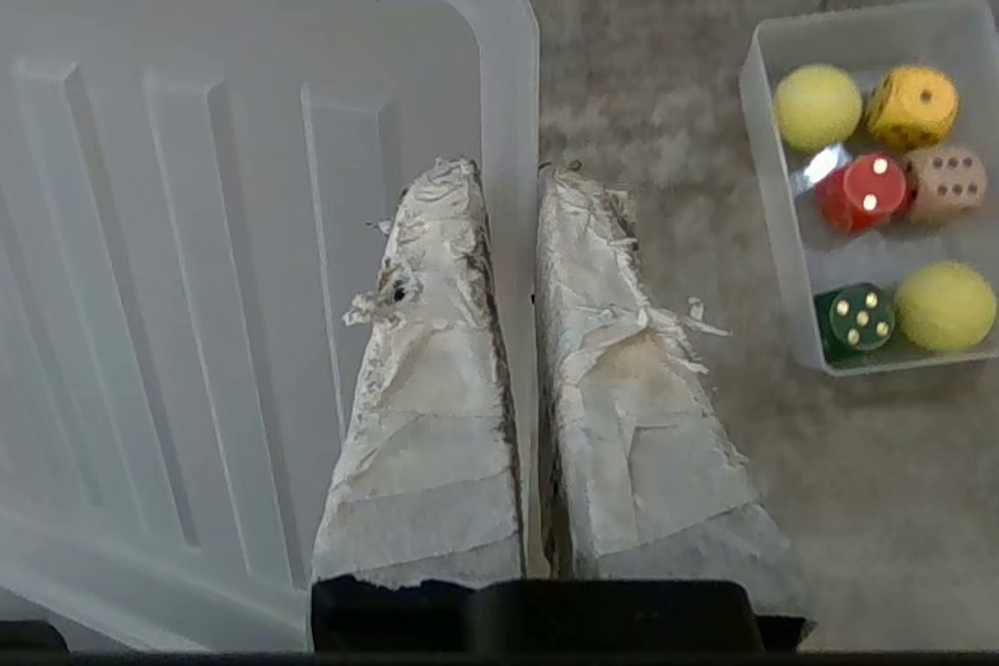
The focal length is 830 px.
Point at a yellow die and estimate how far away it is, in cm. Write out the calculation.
Location: (911, 108)
Edge pixels: (893, 147), (933, 68)
Size in pixels = sqrt((933 - 893)^2 + (147 - 68)^2) = 89 px
Physical size: about 6.5 cm
Depth = focal length * physical size / size in pixels = 830 * 6.5 / 89 = 60.6 cm
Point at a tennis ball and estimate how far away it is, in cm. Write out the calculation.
Location: (818, 108)
Edge pixels: (774, 120), (859, 91)
Size in pixels = sqrt((859 - 774)^2 + (120 - 91)^2) = 90 px
Physical size: about 6.5 cm
Depth = focal length * physical size / size in pixels = 830 * 6.5 / 90 = 59.9 cm
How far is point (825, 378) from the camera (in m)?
0.642
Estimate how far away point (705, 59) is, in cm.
70.5
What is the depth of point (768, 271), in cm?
66.3
